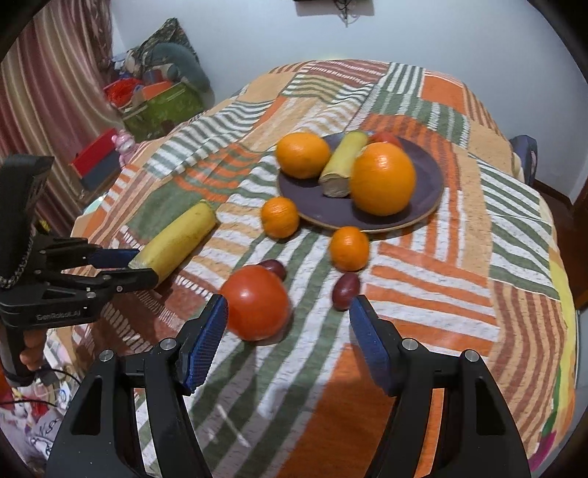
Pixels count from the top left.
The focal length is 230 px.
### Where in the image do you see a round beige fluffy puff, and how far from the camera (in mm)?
I don't see any round beige fluffy puff in this image.

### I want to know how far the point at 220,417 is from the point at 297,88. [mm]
I'd say 548 mm.

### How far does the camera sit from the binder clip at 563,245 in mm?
No binder clip in view, so I can't say.

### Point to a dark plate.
426,195

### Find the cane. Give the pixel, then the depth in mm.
This photo doesn't show any cane.

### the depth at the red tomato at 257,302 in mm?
That's 130 mm.

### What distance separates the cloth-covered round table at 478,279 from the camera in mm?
The cloth-covered round table at 478,279 sits about 146 mm away.

